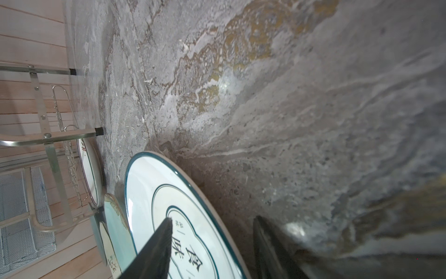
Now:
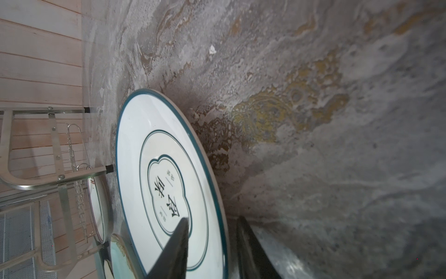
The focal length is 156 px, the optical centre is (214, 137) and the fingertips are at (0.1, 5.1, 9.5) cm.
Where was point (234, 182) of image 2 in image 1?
[224, 114]
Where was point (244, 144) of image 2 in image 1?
[236, 68]
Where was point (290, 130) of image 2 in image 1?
[287, 36]
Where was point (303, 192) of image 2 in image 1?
[296, 108]
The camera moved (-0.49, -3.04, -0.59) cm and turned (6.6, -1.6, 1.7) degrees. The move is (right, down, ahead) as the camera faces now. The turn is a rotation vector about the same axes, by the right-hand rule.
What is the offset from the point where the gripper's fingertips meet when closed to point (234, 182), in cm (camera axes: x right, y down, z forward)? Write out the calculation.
Match in image 1: (224, 114)
Lens distortion: small, but non-square pixels can throw off triangulation
Estimated depth ≈ 10.5 cm
Right of the camera ≈ 1.4 cm
Down from the camera ≈ 2.8 cm
Offset = (right, down, depth) - fingertips = (1.4, 2.8, 10.5) - (0.1, 5.1, 9.5) = (1.3, -2.3, 1.0) cm
Is that point where the fingertips would close? no
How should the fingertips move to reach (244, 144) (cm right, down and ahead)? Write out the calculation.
Match in image 1: (236, 68)
Lens distortion: small
Corrected for the turn = (236, 68) rotated by (-6.6, 1.6, -1.7) degrees = (238, 88)
Shift in y = 88 - 144 = -56 px
Pixels from centre = 88 - 137 = -49 px
Depth = (focal length * move down - pixels from centre * move ahead) / shift = (156 * (-3.04) - (-49) * (-0.59)) / (-56) = (-474.24 - 28.91) / (-56) = -503.15 / (-56) = 9.0 cm
Right of the camera = (x - centre x) * depth / focal length = (244 - 214) * 9.0 / 156 = 1.7 cm
Down from the camera = (y - centre y) * depth / focal length = (144 - 137) * 9.0 / 156 = 0.4 cm
Offset = (right, down, depth) - fingertips = (1.7, 0.4, 9.0) - (0.1, 5.1, 9.5) = (1.6, -4.7, -0.5) cm
Is that point where the fingertips would close? no
